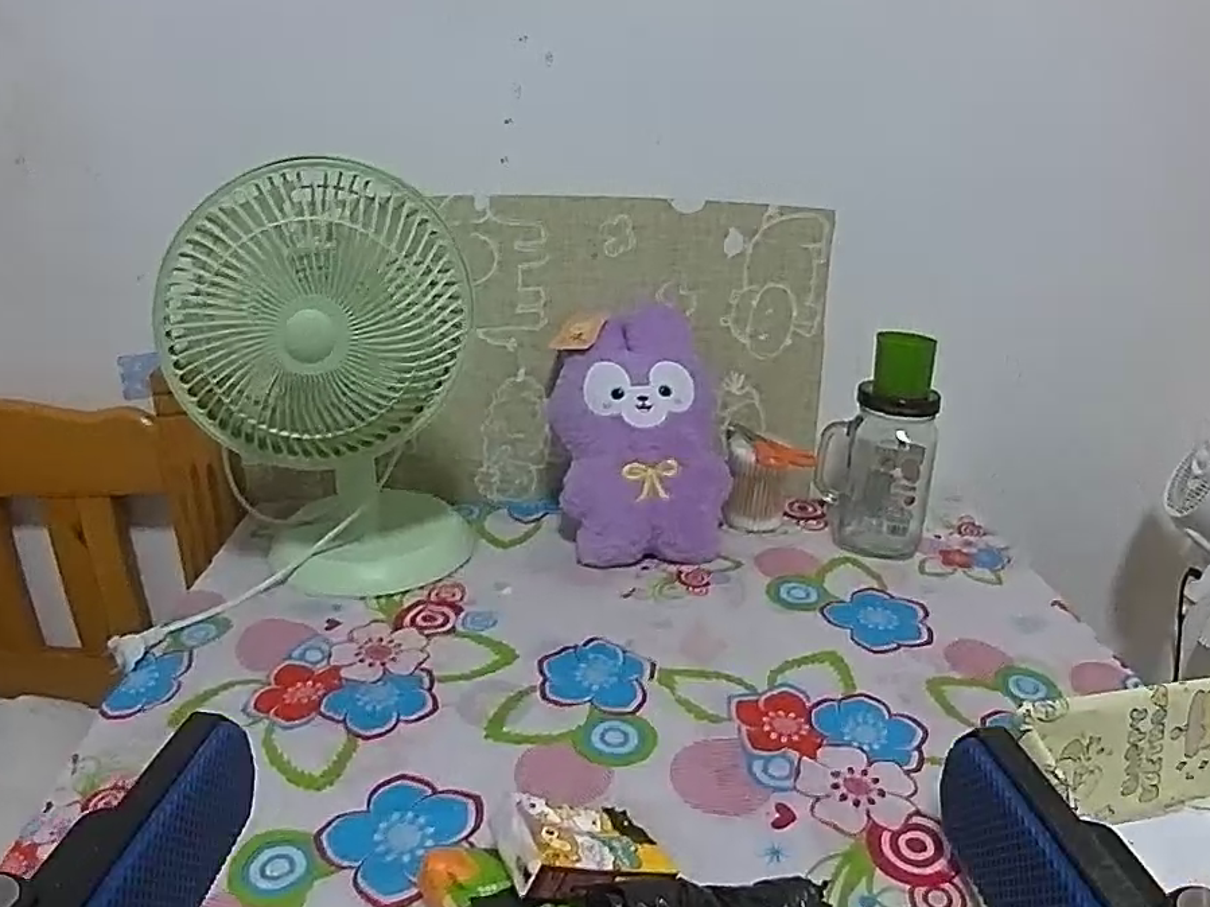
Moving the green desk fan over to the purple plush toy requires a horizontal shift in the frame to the right.
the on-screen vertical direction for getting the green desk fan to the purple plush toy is down
